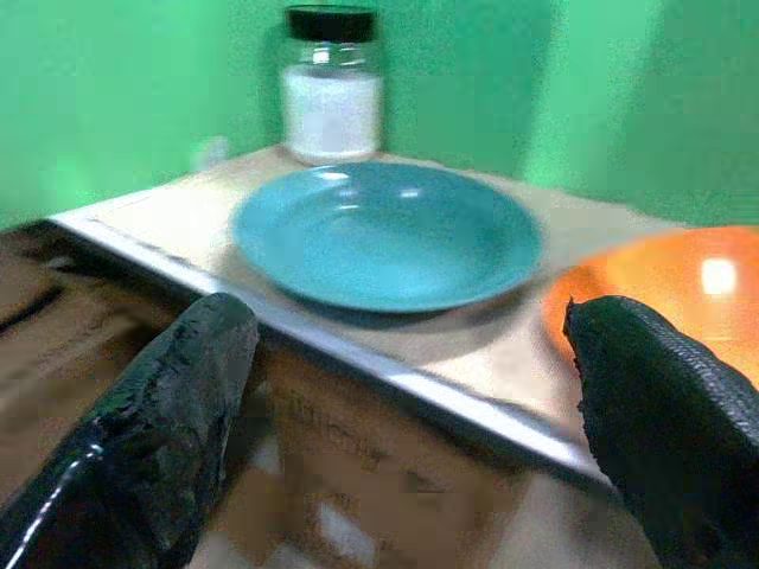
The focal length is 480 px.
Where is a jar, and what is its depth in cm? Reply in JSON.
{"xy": [330, 74], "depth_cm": 48.2}
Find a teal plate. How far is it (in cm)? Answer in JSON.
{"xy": [368, 236], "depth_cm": 37.9}
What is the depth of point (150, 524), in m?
0.062
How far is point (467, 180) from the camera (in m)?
0.420
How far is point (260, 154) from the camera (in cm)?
54.0
